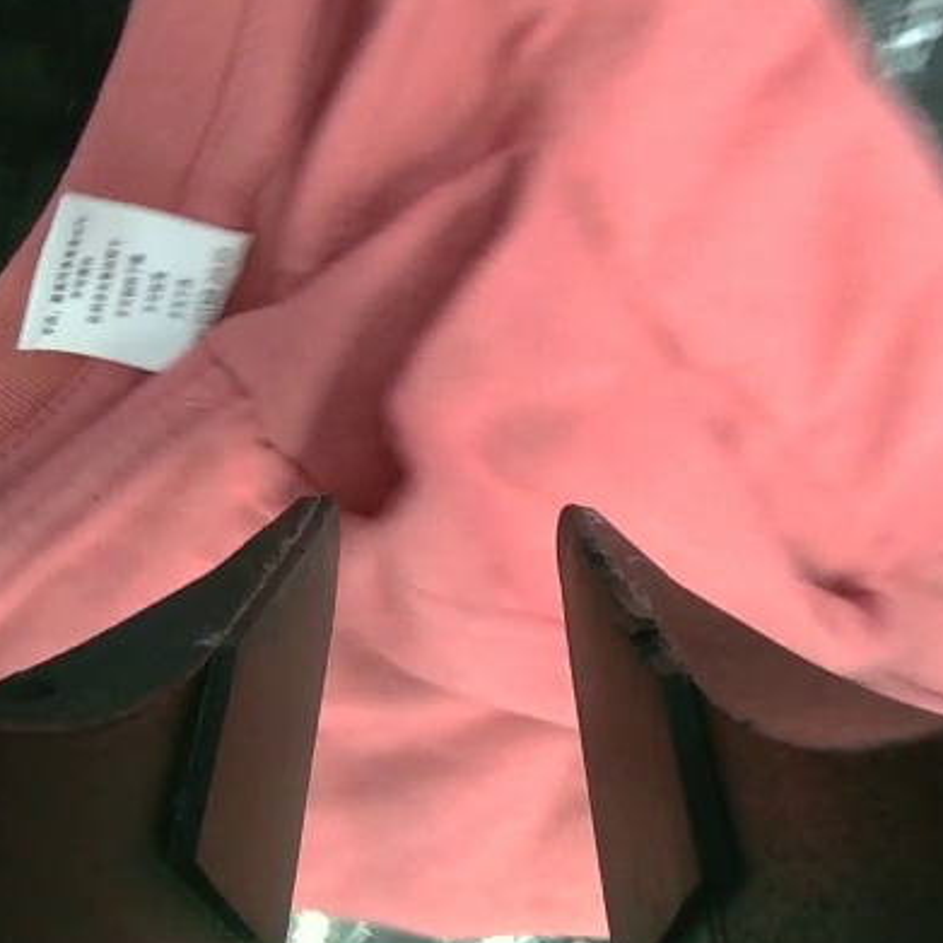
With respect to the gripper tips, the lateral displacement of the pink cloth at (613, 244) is 1.2 inches right.
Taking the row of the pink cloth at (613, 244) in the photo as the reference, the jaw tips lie below it.
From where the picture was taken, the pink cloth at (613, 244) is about 7.2 inches away.
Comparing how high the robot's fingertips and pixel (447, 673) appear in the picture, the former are higher.
